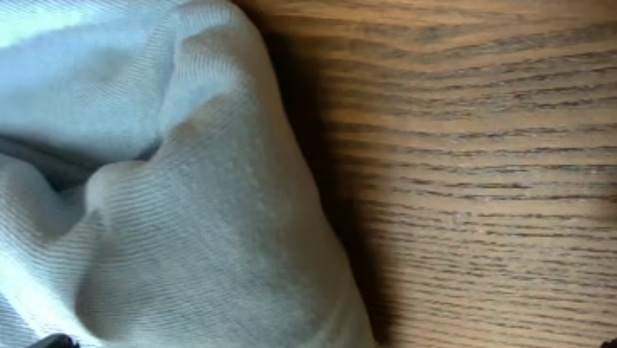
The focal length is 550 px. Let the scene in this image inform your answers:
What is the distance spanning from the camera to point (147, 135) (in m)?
0.13

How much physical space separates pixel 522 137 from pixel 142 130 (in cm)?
8.4

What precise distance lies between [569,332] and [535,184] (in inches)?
1.62

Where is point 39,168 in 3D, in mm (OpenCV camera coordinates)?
(-69, -1, 145)

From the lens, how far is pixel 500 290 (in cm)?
12.8

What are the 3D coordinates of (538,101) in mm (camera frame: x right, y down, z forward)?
(44, -14, 102)

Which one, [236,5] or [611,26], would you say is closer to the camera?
[611,26]

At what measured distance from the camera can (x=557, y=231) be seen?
0.11 metres

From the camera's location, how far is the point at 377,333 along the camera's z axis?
0.15 m

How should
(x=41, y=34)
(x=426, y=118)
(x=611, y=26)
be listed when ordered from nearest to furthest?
(x=611, y=26) < (x=426, y=118) < (x=41, y=34)

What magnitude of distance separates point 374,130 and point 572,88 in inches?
1.62

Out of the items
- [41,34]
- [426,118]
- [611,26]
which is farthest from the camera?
[41,34]

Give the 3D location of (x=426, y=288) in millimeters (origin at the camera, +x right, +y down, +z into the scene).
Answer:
(30, 29, 137)

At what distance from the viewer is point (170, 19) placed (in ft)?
0.38

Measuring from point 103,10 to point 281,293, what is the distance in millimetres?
75

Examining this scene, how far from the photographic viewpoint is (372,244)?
13.7 centimetres

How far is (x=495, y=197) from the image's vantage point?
0.12 m

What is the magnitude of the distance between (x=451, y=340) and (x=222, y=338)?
6.6 centimetres

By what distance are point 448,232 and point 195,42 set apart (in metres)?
0.07

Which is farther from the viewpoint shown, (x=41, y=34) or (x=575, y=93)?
(x=41, y=34)

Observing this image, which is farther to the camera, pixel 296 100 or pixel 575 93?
pixel 296 100

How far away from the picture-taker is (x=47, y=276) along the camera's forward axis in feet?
0.35

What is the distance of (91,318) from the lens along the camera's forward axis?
10.7 cm
